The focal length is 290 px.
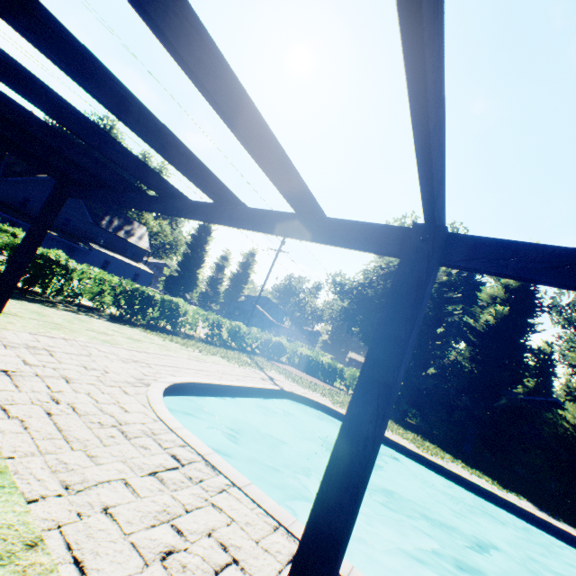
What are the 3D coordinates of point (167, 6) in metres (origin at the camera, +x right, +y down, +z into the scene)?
(-0.39, -0.92, 0.94)

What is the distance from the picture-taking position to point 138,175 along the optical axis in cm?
251

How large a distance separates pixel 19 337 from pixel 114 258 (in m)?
42.0

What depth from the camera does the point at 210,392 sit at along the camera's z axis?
922cm

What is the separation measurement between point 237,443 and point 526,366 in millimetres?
17291

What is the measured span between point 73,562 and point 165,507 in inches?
41.7

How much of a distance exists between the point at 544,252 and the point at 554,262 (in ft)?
0.18

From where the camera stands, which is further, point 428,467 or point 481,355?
point 481,355

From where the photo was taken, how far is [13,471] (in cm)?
289

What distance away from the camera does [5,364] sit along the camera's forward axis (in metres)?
4.95

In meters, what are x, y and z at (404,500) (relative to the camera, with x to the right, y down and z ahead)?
(4.56, 8.32, 11.26)

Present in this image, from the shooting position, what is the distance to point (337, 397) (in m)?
18.1

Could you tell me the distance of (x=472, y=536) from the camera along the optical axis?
10062 mm

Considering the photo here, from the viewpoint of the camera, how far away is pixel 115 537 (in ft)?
8.65

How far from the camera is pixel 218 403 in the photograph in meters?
9.68

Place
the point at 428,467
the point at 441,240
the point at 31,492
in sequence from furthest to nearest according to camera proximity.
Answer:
1. the point at 428,467
2. the point at 31,492
3. the point at 441,240

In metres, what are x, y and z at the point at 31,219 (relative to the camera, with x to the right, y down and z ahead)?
(-32.59, -8.73, 36.53)

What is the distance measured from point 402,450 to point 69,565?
12.4 meters

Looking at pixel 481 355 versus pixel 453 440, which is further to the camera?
pixel 453 440

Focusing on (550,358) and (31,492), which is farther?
(550,358)

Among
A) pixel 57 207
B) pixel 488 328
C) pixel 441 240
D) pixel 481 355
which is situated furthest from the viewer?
pixel 481 355

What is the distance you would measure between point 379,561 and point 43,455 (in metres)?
9.72

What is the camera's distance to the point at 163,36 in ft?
3.18
